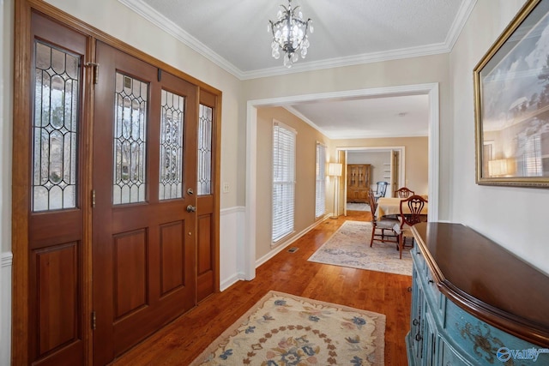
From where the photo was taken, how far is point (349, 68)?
2.76 m

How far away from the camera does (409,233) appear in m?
4.29

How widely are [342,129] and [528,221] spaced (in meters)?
5.98

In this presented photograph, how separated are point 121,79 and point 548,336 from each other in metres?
2.34

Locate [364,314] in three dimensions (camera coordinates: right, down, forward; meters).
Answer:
(0.82, 1.20, 2.47)

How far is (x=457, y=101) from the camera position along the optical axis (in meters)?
2.12

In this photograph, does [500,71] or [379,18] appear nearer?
[500,71]

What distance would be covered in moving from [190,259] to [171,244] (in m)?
0.30

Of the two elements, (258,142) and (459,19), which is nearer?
(459,19)

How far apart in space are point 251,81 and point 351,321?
2.74m

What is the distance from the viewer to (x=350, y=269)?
3.67m

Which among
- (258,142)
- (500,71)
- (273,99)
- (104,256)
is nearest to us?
(500,71)

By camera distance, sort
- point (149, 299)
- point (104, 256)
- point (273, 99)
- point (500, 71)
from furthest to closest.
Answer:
1. point (273, 99)
2. point (149, 299)
3. point (104, 256)
4. point (500, 71)

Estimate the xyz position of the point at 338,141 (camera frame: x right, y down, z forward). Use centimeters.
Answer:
(189, -124, 794)

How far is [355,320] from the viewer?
92.9 inches

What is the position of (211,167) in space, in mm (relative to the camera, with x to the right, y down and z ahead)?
(-657, -161, 2803)

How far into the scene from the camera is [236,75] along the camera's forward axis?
3.14 meters

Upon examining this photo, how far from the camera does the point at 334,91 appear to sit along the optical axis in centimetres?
280

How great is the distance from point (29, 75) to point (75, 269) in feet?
3.62

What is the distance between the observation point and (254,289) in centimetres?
301

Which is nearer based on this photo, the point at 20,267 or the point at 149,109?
the point at 20,267

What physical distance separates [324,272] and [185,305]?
1835 mm

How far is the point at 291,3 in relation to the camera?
1869 millimetres
